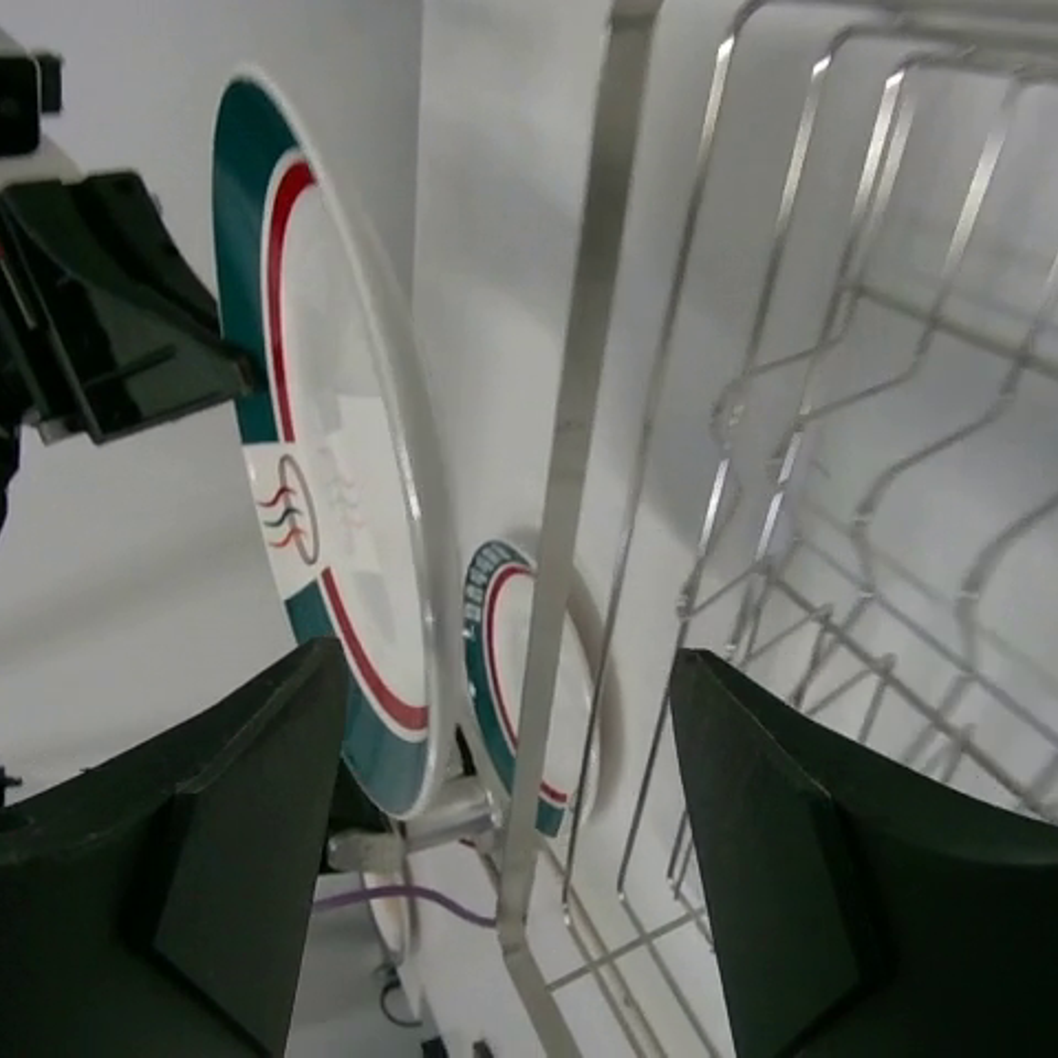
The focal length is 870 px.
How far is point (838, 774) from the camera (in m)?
0.088
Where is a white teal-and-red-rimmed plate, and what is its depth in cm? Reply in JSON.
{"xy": [338, 435], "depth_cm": 28.5}
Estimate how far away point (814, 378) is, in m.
0.319
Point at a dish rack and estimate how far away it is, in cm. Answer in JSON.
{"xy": [946, 541], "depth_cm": 28.0}
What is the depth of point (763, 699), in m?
0.115
